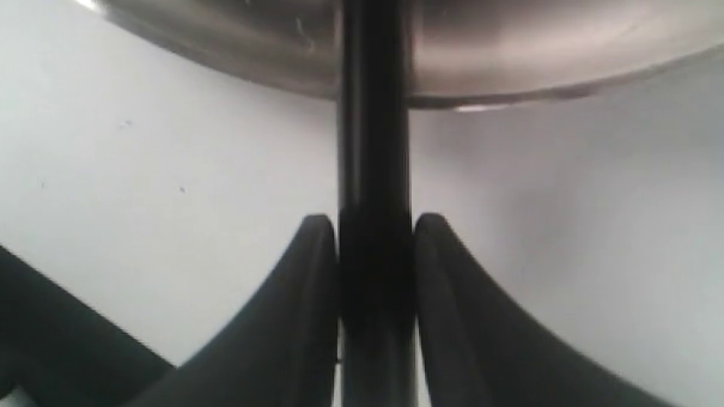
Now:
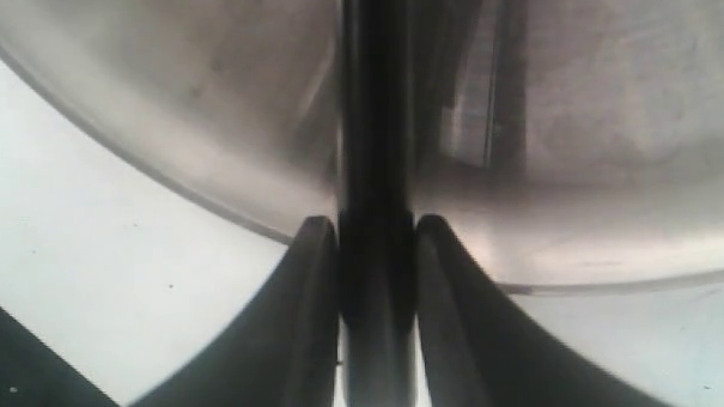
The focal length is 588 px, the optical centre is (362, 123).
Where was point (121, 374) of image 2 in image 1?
[161, 313]
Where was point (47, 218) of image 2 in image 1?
[53, 143]
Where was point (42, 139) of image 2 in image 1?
[30, 52]
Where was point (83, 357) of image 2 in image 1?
[120, 302]
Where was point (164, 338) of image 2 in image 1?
[193, 254]
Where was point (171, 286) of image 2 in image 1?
[186, 189]
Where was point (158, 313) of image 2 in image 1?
[180, 225]
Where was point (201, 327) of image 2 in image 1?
[226, 230]
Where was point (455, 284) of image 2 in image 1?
on the gripper
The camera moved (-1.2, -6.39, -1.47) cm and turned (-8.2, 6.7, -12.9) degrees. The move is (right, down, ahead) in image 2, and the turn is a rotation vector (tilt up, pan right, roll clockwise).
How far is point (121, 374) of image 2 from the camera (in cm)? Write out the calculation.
Match in image 1: (161, 313)
Lens distortion: small
With the camera's turn undone = (161, 313) rotated by (8.2, -6.7, 12.9) degrees = (59, 174)
Parallax in y = 174 - 374 = -200 px
Pixels from centre = 174 - 123 = 51 px
Depth = (focal length · move down - pixels from centre · move ahead) / parallax = (588 · (-6.39) - 51 · (-1.47)) / (-200) = (-3757.32 - (-74.97)) / (-200) = -3682.35 / (-200) = 18.4 cm
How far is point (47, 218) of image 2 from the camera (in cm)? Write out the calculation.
Match in image 1: (53, 143)
Lens distortion: small
With the camera's turn undone = (53, 143) rotated by (8.2, -6.7, 12.9) degrees = (-32, -27)
Parallax in y = -27 - 218 = -245 px
Pixels from centre = -27 - 123 = -150 px
Depth = (focal length · move down - pixels from centre · move ahead) / parallax = (588 · (-6.39) - (-150) · (-1.47)) / (-245) = (-3757.32 - 220.5) / (-245) = -3977.82 / (-245) = 16.2 cm
